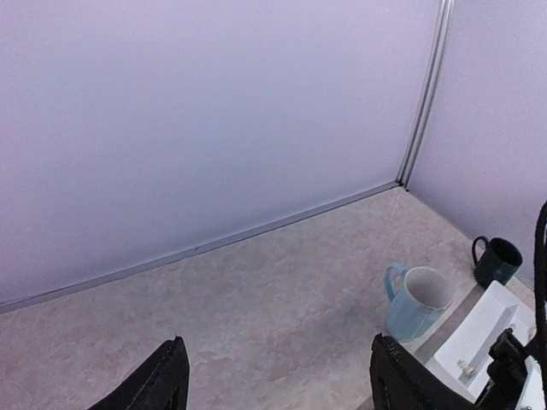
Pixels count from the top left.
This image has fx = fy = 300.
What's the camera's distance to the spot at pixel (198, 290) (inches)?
19.3in

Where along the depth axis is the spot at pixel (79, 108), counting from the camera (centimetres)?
34.1cm

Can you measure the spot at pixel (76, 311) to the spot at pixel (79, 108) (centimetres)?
33.1cm

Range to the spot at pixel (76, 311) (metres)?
0.417m

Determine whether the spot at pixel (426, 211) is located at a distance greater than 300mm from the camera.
yes

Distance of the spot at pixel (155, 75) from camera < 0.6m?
yes

